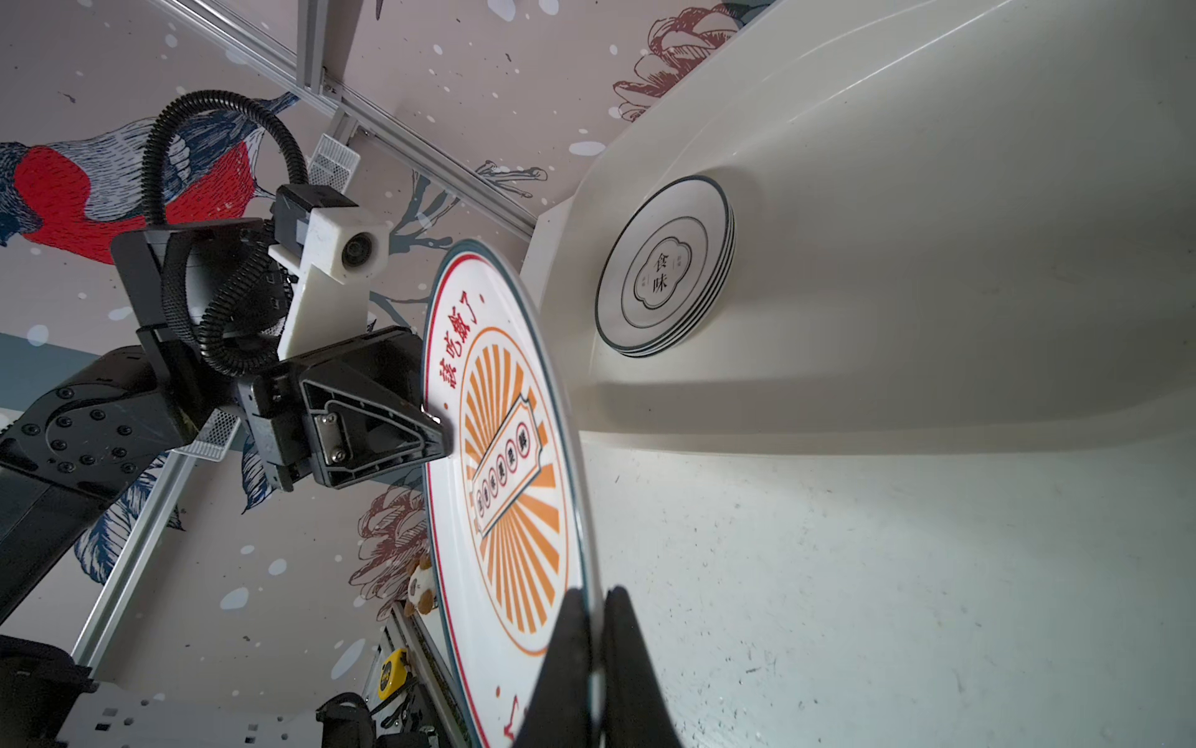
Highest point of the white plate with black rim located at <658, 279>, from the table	3.2cm
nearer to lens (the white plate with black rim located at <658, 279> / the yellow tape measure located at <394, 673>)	the white plate with black rim
